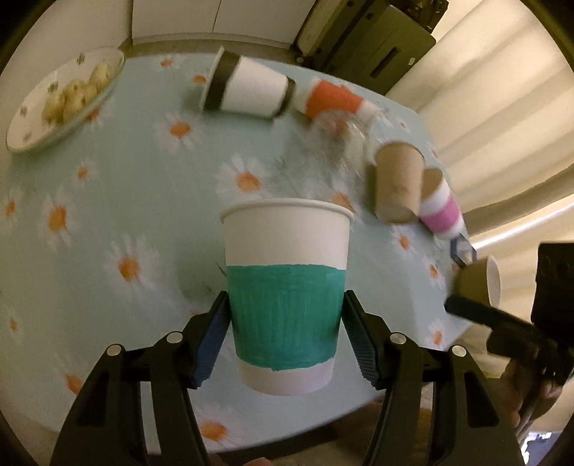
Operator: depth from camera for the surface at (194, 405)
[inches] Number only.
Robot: 5.2
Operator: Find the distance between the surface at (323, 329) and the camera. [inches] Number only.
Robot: 3.7
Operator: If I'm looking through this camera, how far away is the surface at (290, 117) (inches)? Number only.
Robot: 9.9
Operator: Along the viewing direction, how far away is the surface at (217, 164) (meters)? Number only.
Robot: 0.199
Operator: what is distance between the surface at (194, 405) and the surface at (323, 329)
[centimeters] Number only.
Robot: 14.0
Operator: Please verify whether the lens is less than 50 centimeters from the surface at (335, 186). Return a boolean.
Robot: True
